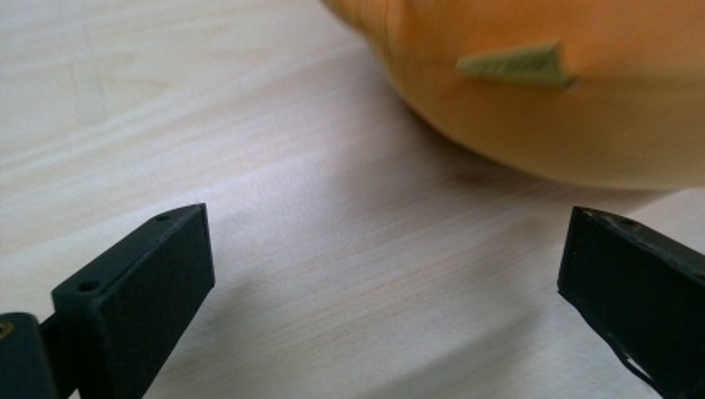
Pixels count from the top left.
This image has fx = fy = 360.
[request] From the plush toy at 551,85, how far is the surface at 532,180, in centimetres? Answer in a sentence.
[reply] The surface at 532,180 lies at a distance from the plush toy at 551,85 of about 6.6 cm.
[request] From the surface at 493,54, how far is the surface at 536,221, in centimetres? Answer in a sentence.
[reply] The surface at 536,221 lies at a distance from the surface at 493,54 of about 7.0 cm.
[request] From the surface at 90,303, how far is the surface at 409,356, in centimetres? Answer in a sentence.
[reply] The surface at 409,356 lies at a distance from the surface at 90,303 of about 7.8 cm.
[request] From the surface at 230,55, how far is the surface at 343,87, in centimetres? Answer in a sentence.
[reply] The surface at 343,87 lies at a distance from the surface at 230,55 of about 4.8 cm.
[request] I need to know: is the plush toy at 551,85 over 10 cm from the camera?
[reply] no
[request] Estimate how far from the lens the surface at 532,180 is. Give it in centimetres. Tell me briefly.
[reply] The depth of the surface at 532,180 is 12.5 cm.
